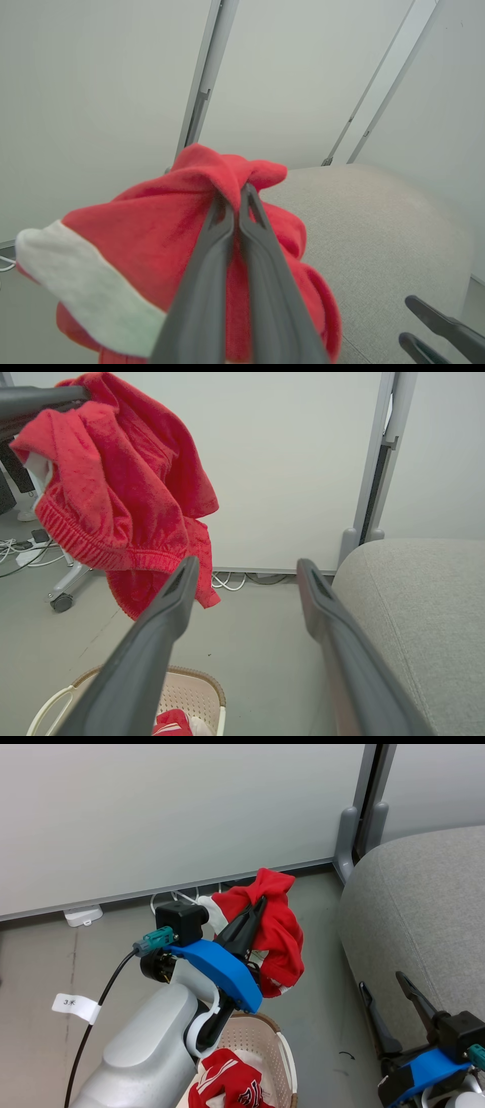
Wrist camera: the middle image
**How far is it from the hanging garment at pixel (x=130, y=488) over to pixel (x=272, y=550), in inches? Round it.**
Best guess: 27 inches.

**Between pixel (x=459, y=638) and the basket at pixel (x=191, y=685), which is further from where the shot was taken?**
The basket at pixel (x=191, y=685), I'd say.

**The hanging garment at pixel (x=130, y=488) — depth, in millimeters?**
Close to 153 millimeters.

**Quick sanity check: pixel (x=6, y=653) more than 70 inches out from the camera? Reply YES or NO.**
NO

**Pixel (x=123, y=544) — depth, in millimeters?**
It's about 142 millimeters away.

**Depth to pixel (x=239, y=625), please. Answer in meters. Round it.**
0.75 meters, roughly.

